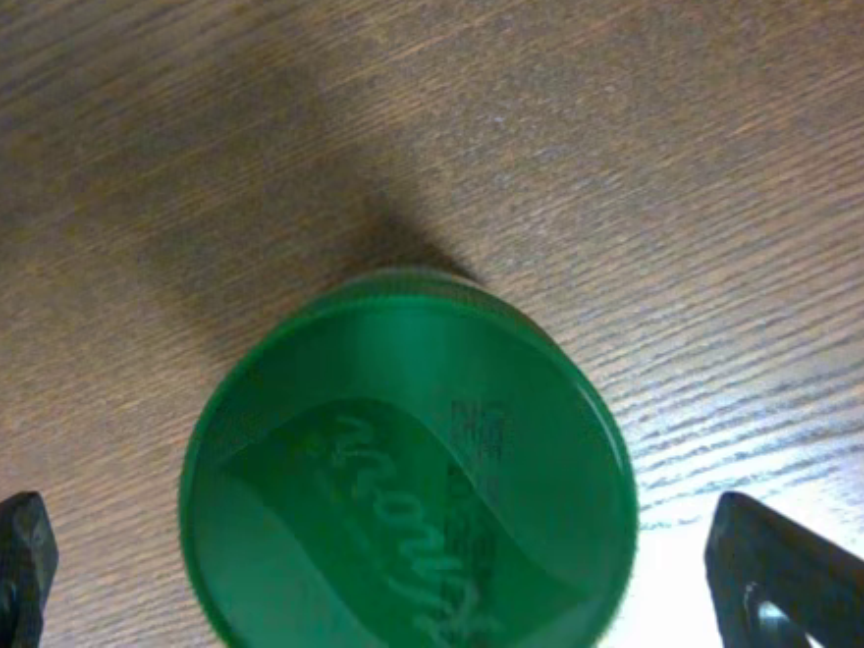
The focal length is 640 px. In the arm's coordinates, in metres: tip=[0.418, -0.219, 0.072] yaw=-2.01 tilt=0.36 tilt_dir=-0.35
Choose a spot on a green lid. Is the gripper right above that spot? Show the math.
Green lid: at (409, 503)
Where the gripper would land: (381, 526)
Gap right in the picture ≈ 0.004 m
Gap up in the picture ≈ 0.005 m
Picture right, in the arm's axes = (cos(yaw), sin(yaw)) = (cos(-2.01), sin(-2.01)) = (-0.425, -0.905)
Picture up, in the arm's axes = (-sin(yaw), cos(yaw)) = (0.905, -0.425)
Move = gap right × picture right + gap up × picture up = 0.004 × (-0.425, -0.905) + 0.005 × (0.905, -0.425) = (0.003, -0.006) m
Goal = tip + move = (0.418, -0.219) + (0.003, -0.006) = (0.421, -0.225) m
Distance to move = √(0.003² + (-0.006)²) = 0.007 m
Lined up (within 0.02 m)? 0.007 < 0.02, so yes
